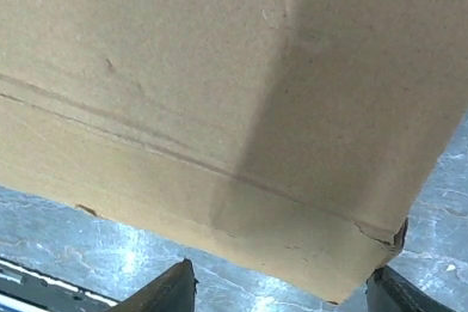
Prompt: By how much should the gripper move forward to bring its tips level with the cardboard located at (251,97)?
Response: Roughly 0.014m

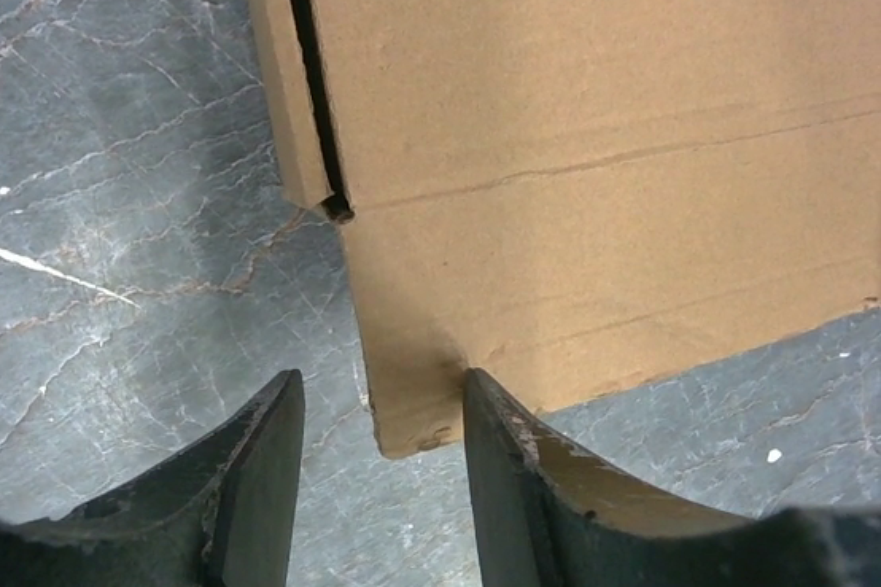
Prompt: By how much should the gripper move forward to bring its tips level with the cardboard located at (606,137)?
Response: Roughly 0.042m

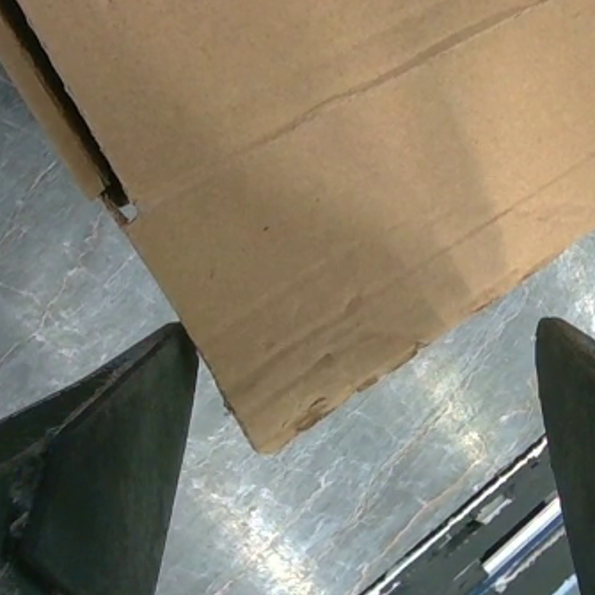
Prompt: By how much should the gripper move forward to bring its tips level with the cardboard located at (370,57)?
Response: Roughly 0.033m

